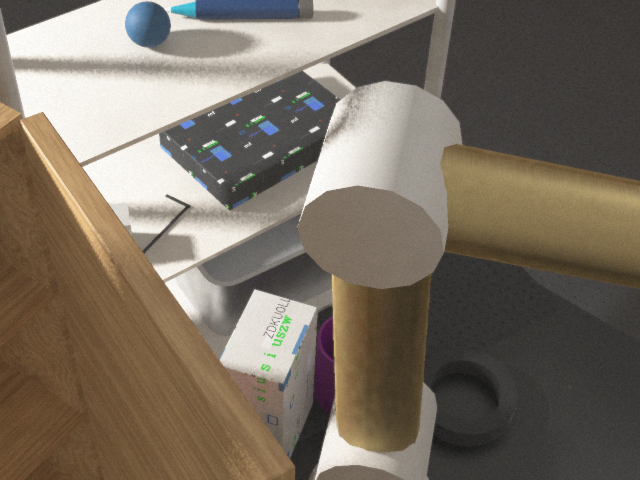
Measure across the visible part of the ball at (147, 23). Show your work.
True span: about 3.8 cm
Edges: (131, 8), (164, 40)
Span in the image = sqrt((164 - 131)^2 + (40 - 8)^2) = 46 px
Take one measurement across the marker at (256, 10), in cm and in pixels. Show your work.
True span: about 13.2 cm
Edges: (166, 10), (312, 10)
Span in the image = 312 - 166 = 146 px
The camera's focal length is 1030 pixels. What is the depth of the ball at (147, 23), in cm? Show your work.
Depth = focal length * true span / span in the image = 1030 * 3.8 / 46 = 85.1 cm
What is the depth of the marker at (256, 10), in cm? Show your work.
Depth = focal length * true span / span in the image = 1030 * 13.2 / 146 = 93.1 cm
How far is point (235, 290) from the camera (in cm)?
110.8
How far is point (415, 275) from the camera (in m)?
0.679
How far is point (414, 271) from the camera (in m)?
0.676
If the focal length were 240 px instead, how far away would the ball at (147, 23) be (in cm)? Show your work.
Depth = focal length * true span / span in the image = 240 * 3.8 / 46 = 19.8 cm
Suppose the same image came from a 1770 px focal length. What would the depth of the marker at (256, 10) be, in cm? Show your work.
Depth = focal length * true span / span in the image = 1770 * 13.2 / 146 = 160.0 cm
